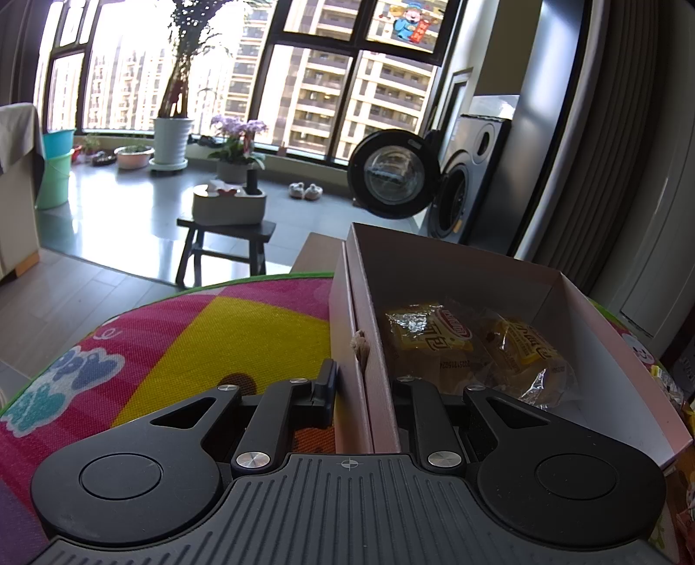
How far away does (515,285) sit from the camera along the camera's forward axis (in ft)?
0.768

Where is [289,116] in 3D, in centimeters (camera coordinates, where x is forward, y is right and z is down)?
(231.8, -47.8, -135.9)

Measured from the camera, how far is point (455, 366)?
16.8cm

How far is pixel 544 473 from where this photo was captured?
49mm

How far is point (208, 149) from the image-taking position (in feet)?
7.448

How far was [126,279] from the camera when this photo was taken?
99.7 cm

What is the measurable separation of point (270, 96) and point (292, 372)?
2.643 metres

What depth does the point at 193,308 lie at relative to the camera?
0.701ft

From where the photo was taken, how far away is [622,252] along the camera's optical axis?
0.708m

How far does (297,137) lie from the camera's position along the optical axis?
241.2 centimetres

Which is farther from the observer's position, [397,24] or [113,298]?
[397,24]

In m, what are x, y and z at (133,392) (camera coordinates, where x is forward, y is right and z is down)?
(0.138, -0.115, 0.056)

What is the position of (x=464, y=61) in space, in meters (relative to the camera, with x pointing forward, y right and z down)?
(1.673, 0.759, -1.485)

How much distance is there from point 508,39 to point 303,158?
1757 mm

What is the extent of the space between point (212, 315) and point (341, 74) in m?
2.535

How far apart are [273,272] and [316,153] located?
1543mm

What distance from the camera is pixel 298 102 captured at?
2.254m

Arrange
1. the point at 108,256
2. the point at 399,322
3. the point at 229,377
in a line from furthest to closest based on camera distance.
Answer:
the point at 108,256, the point at 399,322, the point at 229,377

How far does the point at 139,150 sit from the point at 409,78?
2.257 meters

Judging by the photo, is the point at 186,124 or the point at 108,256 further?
the point at 186,124

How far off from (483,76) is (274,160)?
165.4 cm

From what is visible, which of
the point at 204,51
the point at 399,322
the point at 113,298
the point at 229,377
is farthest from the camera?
the point at 204,51

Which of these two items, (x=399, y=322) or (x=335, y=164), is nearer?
(x=399, y=322)
